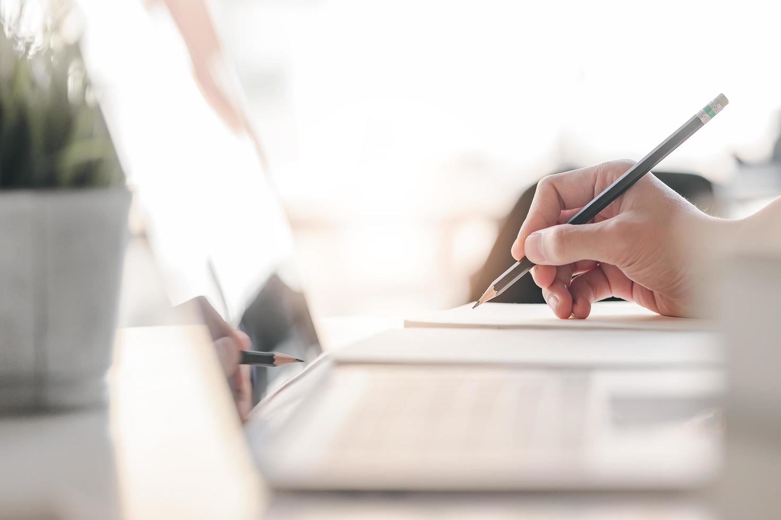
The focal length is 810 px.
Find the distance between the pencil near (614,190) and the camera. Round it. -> Approx. 0.47 m.
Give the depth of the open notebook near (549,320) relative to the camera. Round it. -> Approx. 0.45 m.
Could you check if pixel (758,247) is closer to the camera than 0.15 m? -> No.
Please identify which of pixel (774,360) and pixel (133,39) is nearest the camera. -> Pixel (774,360).
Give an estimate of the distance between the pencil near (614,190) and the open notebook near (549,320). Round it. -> Approx. 0.09 m.
